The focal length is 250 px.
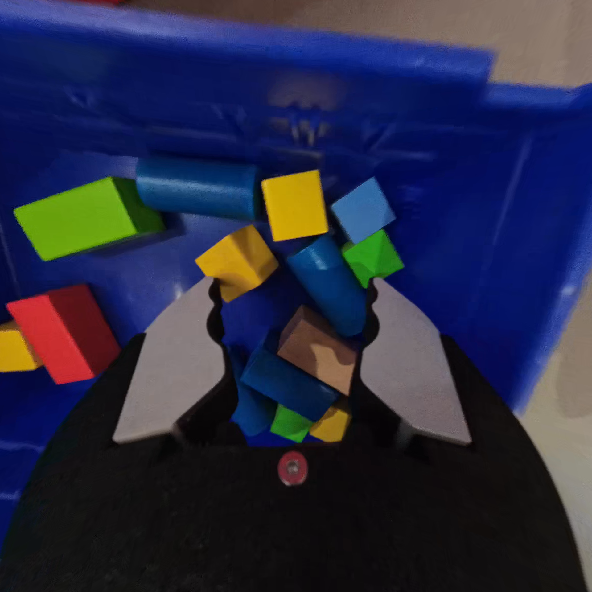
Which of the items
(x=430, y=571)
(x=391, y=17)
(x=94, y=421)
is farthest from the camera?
(x=391, y=17)

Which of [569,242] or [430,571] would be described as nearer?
[430,571]

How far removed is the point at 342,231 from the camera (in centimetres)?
15.7

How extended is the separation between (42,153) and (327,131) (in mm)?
182

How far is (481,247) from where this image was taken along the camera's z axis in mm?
89

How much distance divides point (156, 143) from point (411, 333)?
141mm

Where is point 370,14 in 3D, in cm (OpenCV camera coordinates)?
(3.8, -14.4, 12.7)

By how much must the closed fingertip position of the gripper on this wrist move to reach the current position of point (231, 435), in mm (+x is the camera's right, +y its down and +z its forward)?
(-14, 42, -86)

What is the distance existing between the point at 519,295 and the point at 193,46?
0.348 ft

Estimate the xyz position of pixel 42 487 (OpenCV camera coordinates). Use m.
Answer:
(-0.051, 0.038, 0.049)

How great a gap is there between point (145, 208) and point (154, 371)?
0.112m

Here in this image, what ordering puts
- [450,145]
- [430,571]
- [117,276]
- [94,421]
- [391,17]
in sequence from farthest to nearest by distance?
[117,276] > [391,17] > [450,145] > [94,421] > [430,571]

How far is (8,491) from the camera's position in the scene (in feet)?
0.497

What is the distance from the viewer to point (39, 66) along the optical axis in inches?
2.55

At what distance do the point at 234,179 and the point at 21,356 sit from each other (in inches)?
7.21

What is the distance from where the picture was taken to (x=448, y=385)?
70 mm

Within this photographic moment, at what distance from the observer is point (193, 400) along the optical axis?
0.214 feet

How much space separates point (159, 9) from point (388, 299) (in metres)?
0.189

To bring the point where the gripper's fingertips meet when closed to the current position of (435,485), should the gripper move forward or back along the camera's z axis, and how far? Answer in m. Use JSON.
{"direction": "back", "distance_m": 0.096}

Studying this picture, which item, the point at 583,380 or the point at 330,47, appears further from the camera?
the point at 583,380

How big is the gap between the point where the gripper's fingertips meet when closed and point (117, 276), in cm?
13.0

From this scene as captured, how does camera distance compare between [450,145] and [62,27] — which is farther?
[450,145]

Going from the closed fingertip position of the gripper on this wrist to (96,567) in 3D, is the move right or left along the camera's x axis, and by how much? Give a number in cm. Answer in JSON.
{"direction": "left", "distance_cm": 3.0}

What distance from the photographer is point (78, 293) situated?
6.68 inches

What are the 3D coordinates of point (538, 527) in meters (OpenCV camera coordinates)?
(0.044, 0.042, 0.045)

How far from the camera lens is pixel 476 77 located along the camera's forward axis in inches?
2.07

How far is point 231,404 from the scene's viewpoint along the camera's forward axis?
0.075 m
